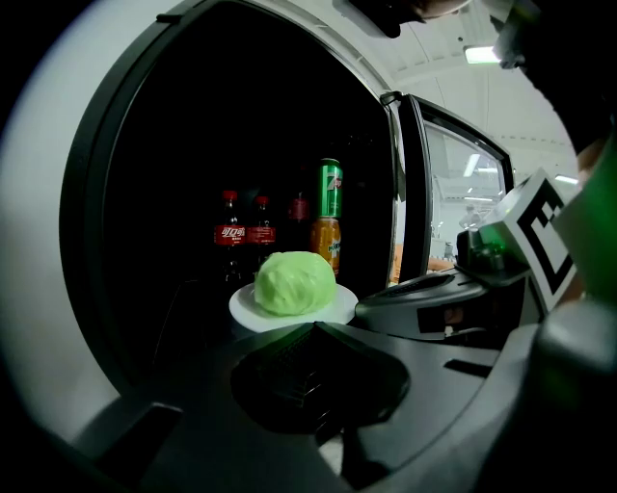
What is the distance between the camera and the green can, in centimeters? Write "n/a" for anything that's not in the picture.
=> 24.1 centimeters
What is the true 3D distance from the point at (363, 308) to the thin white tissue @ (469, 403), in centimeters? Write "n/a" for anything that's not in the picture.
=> n/a
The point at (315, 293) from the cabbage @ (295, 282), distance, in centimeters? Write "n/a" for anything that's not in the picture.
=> 2.3 centimeters
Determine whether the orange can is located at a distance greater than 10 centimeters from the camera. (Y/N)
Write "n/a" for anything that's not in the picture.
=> Y
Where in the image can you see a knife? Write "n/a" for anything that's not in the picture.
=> n/a
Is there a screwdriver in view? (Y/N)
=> N
